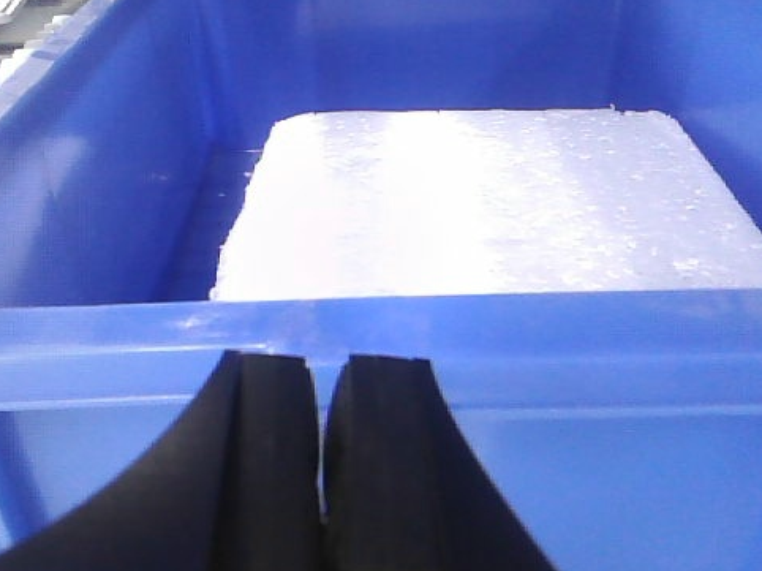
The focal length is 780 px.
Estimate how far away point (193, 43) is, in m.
0.569
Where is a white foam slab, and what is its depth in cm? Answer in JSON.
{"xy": [494, 201], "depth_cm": 38.3}
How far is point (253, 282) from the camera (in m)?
0.330
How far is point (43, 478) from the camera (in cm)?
19.4
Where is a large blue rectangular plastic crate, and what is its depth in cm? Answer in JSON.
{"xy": [52, 209], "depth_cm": 29.9}
